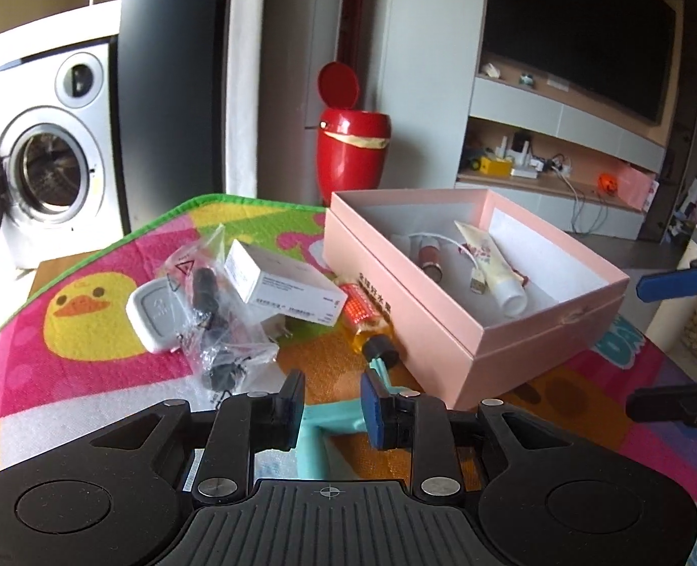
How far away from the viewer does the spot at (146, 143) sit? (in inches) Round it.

41 in

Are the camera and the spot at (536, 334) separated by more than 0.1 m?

yes

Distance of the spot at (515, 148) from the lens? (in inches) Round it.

82 in

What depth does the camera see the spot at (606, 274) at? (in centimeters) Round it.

28 cm

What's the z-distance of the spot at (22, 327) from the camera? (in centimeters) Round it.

22 cm

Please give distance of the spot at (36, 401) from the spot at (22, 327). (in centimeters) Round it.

9 cm

